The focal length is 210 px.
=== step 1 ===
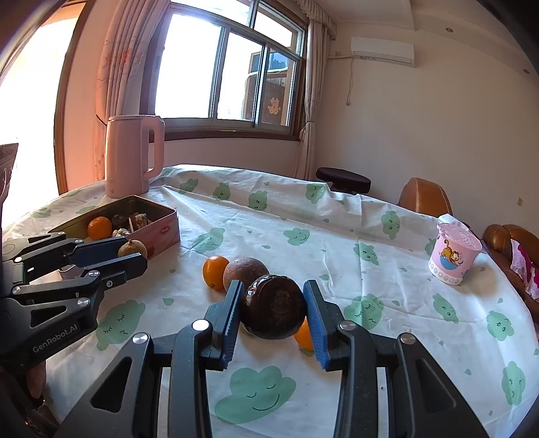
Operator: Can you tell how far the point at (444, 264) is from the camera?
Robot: 10.3 inches
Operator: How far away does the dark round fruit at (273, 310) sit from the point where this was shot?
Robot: 4.0 inches
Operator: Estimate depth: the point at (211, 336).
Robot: 2.9 inches
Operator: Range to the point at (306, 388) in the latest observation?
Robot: 5.1 inches
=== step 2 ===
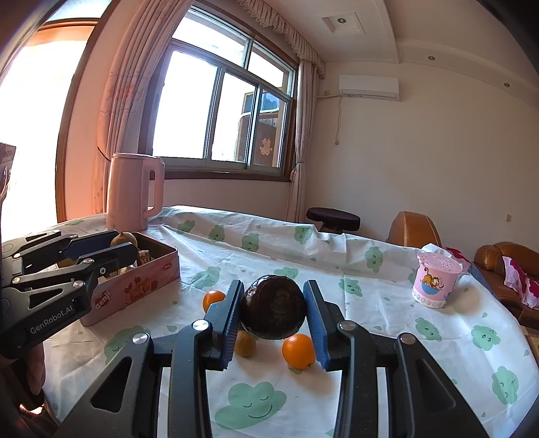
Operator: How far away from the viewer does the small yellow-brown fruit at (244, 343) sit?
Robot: 7.4 inches
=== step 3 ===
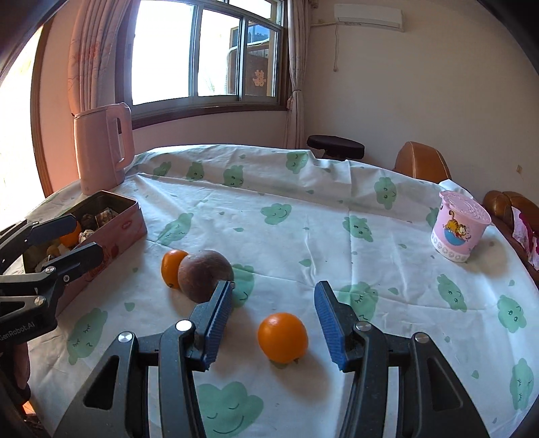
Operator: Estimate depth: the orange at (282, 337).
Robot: 5.0 inches
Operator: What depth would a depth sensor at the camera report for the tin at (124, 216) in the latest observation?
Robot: 8.4 inches
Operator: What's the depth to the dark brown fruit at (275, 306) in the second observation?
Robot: 4.0 inches
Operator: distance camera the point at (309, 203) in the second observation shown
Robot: 105.6 inches
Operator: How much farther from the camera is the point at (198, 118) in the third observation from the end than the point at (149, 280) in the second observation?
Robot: 39.9 inches
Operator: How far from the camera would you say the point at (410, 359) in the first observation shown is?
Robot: 2.0 inches
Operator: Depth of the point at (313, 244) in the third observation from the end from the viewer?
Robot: 13.3 inches
